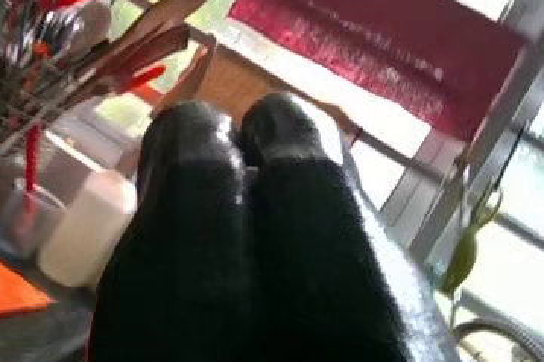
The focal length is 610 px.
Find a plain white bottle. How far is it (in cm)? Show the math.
Position in the image: (73, 259)
Endpoints: (60, 283), (117, 172)
Apparent size = √((117 - 60)² + (283 - 172)²) = 125 px
Actual size ≈ 14.9 cm
Distance = focal length · actual size / apparent size = 610 · 14.9 / 125 = 72.7 cm
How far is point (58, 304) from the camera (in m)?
0.668
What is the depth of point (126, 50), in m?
0.763
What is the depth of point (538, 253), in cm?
72.7
